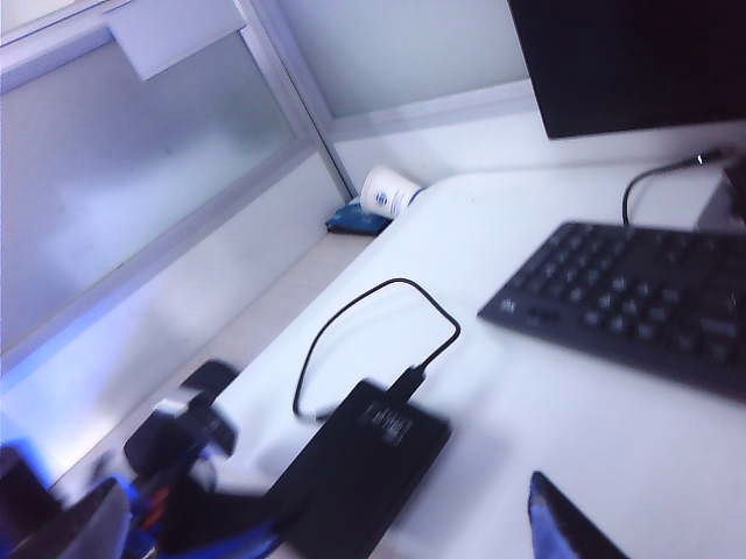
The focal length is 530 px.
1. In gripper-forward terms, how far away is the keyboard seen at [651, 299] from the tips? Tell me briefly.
Roughly 25.1 cm ahead of the tips.
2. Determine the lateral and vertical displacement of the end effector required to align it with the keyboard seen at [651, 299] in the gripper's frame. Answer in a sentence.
It's 19.3 cm to the right and 12.6 cm down in the gripper's frame.
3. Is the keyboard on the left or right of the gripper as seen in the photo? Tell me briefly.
Right, that's it.
